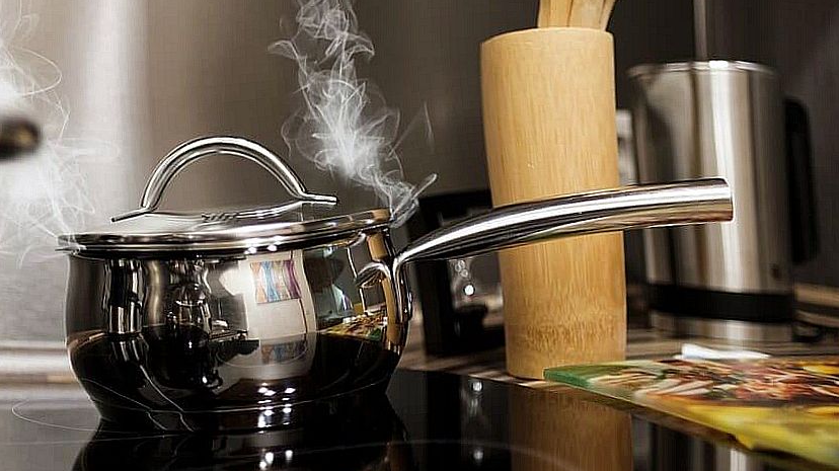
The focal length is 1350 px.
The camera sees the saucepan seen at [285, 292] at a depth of 0.629 m.
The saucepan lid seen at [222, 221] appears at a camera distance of 0.661 m.
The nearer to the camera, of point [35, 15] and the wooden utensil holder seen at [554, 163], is the wooden utensil holder seen at [554, 163].
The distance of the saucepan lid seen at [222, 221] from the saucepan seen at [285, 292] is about 0.056 m.
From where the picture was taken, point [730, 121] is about 0.861 m away.
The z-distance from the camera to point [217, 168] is 0.903 m.
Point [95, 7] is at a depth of 0.898 m.
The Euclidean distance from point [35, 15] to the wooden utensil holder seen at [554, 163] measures 0.367 m.
